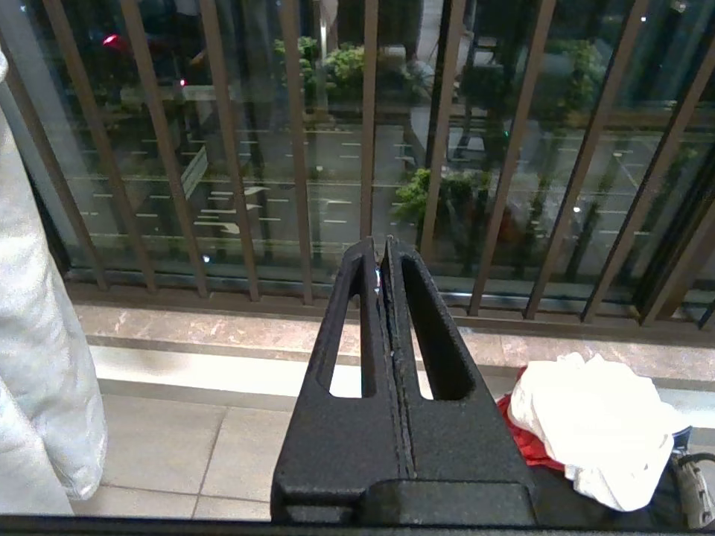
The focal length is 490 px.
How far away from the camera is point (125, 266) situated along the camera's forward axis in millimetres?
1160

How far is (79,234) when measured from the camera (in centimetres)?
108.7

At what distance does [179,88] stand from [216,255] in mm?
390

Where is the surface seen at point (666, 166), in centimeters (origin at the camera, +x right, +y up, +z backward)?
(52.3, 17.3, -84.3)

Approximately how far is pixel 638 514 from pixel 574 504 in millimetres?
104

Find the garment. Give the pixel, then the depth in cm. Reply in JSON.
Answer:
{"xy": [592, 423], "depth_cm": 80.9}

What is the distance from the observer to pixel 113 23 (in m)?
0.763

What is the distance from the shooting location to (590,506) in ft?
2.675

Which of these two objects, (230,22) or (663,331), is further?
(663,331)

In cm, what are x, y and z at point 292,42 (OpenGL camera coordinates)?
(-10.3, 35.1, -75.2)

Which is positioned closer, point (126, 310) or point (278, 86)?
point (278, 86)

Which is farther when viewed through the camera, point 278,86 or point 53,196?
point 53,196

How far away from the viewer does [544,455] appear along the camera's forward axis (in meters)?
0.840

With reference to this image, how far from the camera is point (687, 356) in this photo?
1.103m

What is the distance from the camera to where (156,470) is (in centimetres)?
116.4

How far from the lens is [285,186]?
93.4cm

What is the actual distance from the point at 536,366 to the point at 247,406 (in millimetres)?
772

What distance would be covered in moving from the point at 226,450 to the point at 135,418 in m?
0.275
